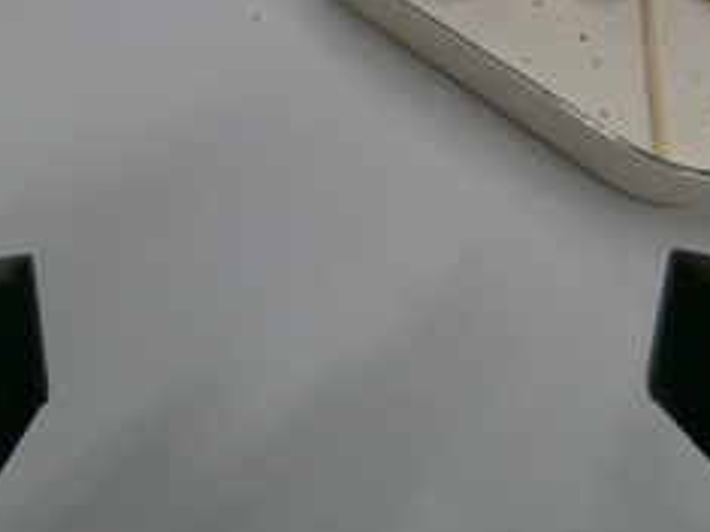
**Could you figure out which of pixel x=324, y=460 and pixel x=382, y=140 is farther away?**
pixel x=382, y=140

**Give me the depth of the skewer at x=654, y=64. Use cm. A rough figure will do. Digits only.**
20

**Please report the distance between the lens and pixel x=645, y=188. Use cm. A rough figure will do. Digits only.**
16

